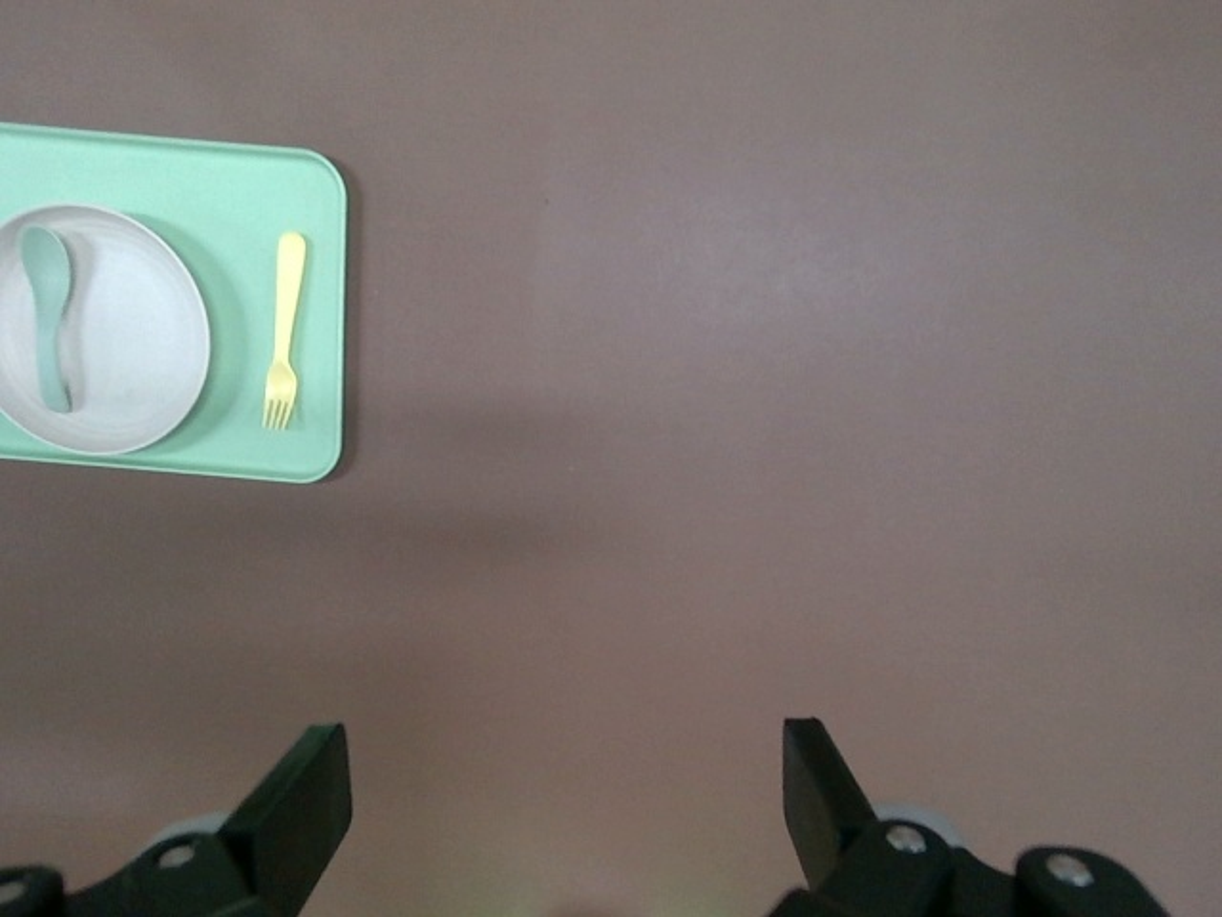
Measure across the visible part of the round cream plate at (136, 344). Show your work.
Physical span ≈ 20.0 cm
Edge pixels: (105, 209), (105, 455)
Span in pixels = 455 - 209 = 246 px
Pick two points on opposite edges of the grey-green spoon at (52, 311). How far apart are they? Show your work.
Physical span ≈ 14.5 cm
Edge pixels: (41, 227), (66, 409)
Span in pixels = √((66 - 41)² + (409 - 227)²) = 184 px
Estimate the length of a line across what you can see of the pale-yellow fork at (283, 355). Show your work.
Physical span ≈ 16.1 cm
Edge pixels: (277, 429), (295, 231)
Span in pixels = √((295 - 277)² + (429 - 231)²) = 199 px
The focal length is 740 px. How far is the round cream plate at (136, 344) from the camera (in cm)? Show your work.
Distance = focal length × physical span / span in pixels = 740 × 20.0 / 246 = 60.2 cm
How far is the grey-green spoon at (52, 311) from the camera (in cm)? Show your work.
Distance = focal length × physical span / span in pixels = 740 × 14.5 / 184 = 58.3 cm
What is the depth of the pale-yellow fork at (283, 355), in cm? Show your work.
Distance = focal length × physical span / span in pixels = 740 × 16.1 / 199 = 59.9 cm
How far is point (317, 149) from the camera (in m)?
0.58
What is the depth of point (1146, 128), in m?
0.56
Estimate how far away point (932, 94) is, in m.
0.56
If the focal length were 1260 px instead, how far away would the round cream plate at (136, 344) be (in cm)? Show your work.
Distance = focal length × physical span / span in pixels = 1260 × 20.0 / 246 = 102.4 cm
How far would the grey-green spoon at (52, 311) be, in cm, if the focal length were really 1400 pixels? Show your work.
Distance = focal length × physical span / span in pixels = 1400 × 14.5 / 184 = 110.3 cm
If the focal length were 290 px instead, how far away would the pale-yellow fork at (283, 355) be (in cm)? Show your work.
Distance = focal length × physical span / span in pixels = 290 × 16.1 / 199 = 23.5 cm
